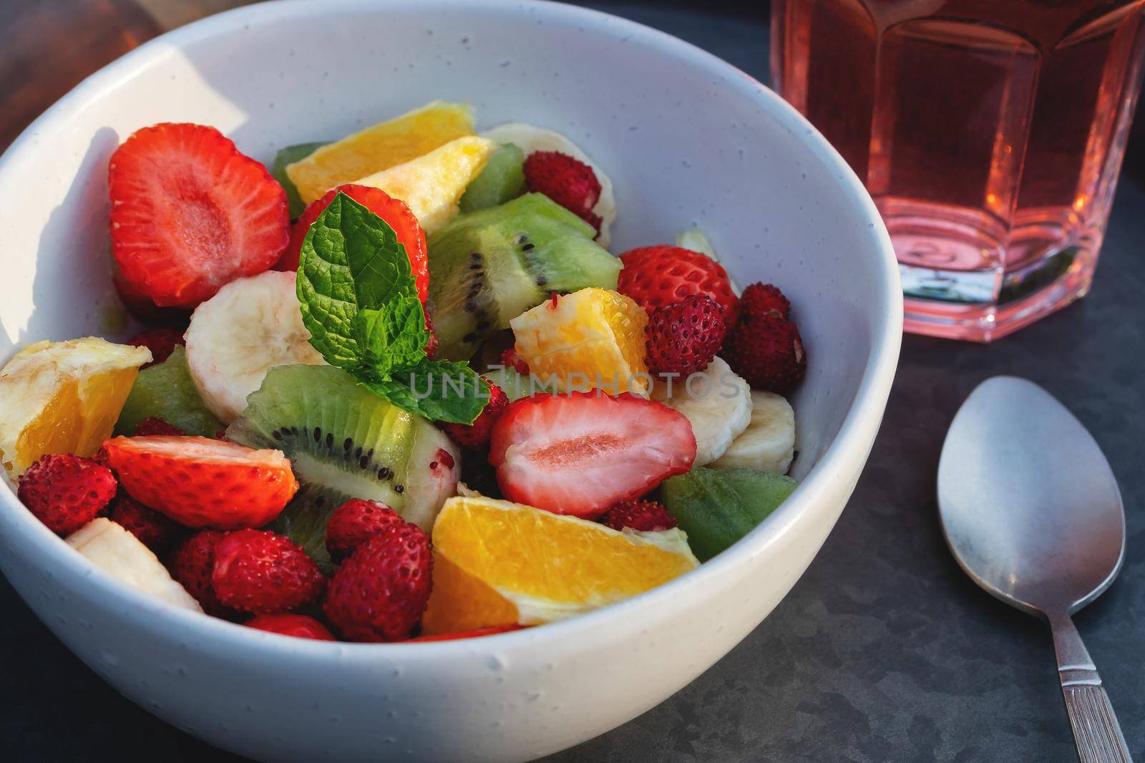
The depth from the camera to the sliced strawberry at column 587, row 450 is 0.328 metres.
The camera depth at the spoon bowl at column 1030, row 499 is 0.370 metres.
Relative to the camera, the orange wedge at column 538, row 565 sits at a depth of 0.303 metres.
